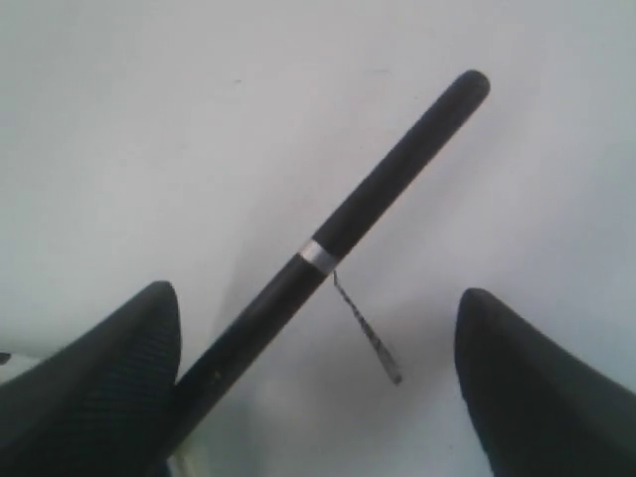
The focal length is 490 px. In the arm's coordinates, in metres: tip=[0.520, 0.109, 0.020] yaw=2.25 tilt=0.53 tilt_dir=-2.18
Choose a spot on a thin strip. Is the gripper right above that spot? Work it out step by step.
Thin strip: pixel (367, 333)
Where the gripper would land: (327, 337)
Gap right in the picture ~ 0.012 m
Gap up in the picture ~ 0.002 m
Picture right, in the arm's axes = (cos(yaw), sin(yaw)) = (cos(2.25), sin(2.25)) = (-0.628, 0.778)
Picture up, in the arm's axes = (-sin(yaw), cos(yaw)) = (-0.778, -0.628)
Move = gap right * picture right + gap up * picture up = 0.012 * (-0.628, 0.778) + 0.002 * (-0.778, -0.628) = (-0.009, 0.008) m
Goal = tip + move = (0.520, 0.109) + (-0.009, 0.008) = (0.511, 0.117) m
Distance to move = sqrt((-0.009)**2 + 0.008**2) = 0.012 m
Lined up (within 0.02 m)? 0.012 < 0.02, so yes
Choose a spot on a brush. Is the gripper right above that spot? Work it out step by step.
Brush: pixel (329, 244)
Where the gripper would land: (327, 337)
Gap right in the picture ~ 0.005 m
Gap up in the picture ~ 0.024 m
Picture right, in the arm's axes = (cos(yaw), sin(yaw)) = (cos(2.25), sin(2.25)) = (-0.628, 0.778)
Picture up, in the arm's axes = (-sin(yaw), cos(yaw)) = (-0.778, -0.628)
Move = gap right * picture right + gap up * picture up = 0.005 * (-0.628, 0.778) + 0.024 * (-0.778, -0.628) = (-0.022, -0.011) m
Goal = tip + move = (0.520, 0.109) + (-0.022, -0.011) = (0.498, 0.098) m
Distance to move = sqrt((-0.022)**2 + (-0.011)**2) = 0.025 m
Lined up (within 0.02 m)? 0.025 >= 0.02, so no
